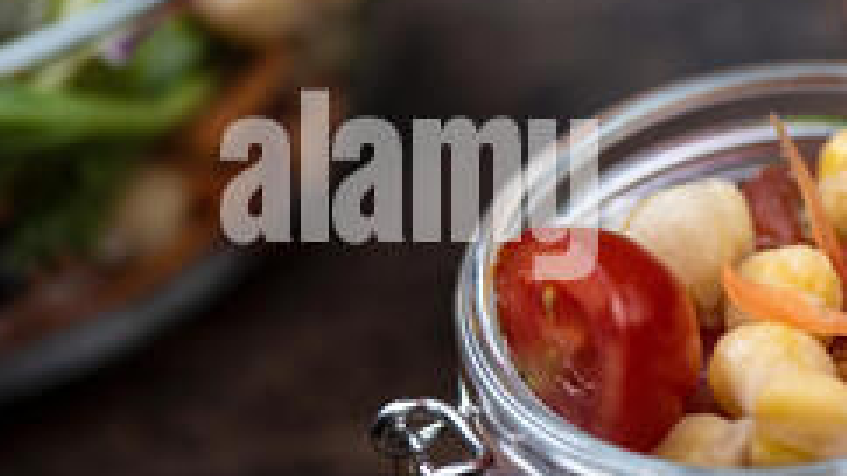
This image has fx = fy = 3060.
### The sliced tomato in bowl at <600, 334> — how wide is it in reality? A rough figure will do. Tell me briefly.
The sliced tomato in bowl at <600, 334> has a width of 2 centimetres.

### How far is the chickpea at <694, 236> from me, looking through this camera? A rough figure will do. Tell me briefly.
The depth of the chickpea at <694, 236> is 29 centimetres.

